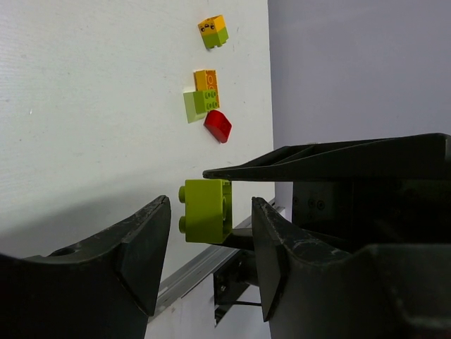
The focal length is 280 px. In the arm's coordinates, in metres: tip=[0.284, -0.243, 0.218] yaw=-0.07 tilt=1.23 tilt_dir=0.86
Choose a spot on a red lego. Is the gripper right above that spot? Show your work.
Red lego: at (216, 123)
Going straight down, the gripper lands at: (25, 186)
Offset right in the picture ≈ 0.286 m
Offset up in the picture ≈ 0.092 m
Picture right, in the arm's axes = (cos(yaw), sin(yaw)) = (cos(-0.07), sin(-0.07)) = (0.998, -0.070)
Picture up, in the arm's axes = (-sin(yaw), cos(yaw)) = (0.070, 0.998)
Move = offset right × picture right + offset up × picture up = 0.286 × (0.998, -0.070) + 0.092 × (0.070, 0.998) = (0.292, 0.072) m
Target = tip + move = (0.284, -0.243) + (0.292, 0.072) = (0.576, -0.171) m
Length of the move = √(0.292² + 0.072²) = 0.301 m
Lined up (within 0.02 m)? 0.301 ≥ 0.02, so no
